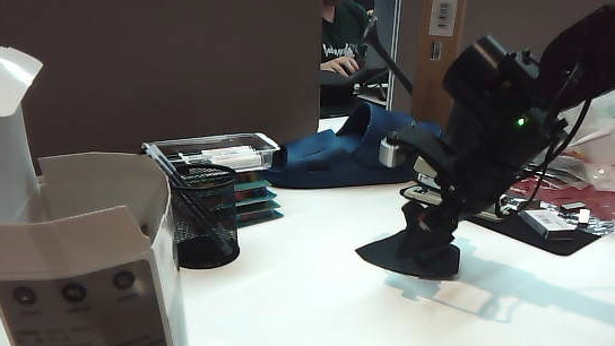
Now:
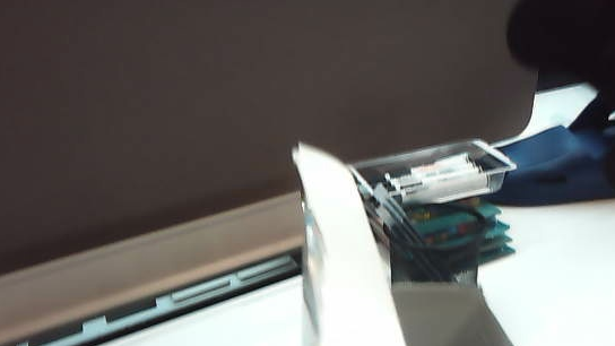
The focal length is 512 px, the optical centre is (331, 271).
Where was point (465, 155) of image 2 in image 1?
[250, 144]
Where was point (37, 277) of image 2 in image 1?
out of view
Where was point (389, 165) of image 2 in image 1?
[184, 146]
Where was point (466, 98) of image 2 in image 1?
[258, 104]
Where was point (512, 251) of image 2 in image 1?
[281, 215]
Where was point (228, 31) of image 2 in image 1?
[32, 19]
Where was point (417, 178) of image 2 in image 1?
[204, 155]
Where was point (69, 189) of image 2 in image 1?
out of view
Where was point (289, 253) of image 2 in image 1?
hidden
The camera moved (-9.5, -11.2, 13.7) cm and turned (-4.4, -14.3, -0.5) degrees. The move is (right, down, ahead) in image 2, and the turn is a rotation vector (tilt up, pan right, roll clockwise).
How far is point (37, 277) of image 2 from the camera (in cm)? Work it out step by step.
Same point in image 1: out of view, so can't triangulate
Estimated depth ≈ 54.5 cm
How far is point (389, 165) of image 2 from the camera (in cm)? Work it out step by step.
Same point in image 1: (184, 146)
Lens distortion: small
Corrected for the turn = (184, 146) rotated by (4.4, 14.3, 0.5) degrees = (315, 108)
Parallax in x = 315 - 389 = -74 px
Pixels from centre = 315 - 331 = -16 px
Depth = (focal length · move right - pixels from centre · move ahead) / parallax = (512 · (-9.5) - (-16) · 13.7) / (-74) = (-4864 - (-219.2)) / (-74) = -4644.8 / (-74) = 62.8 cm
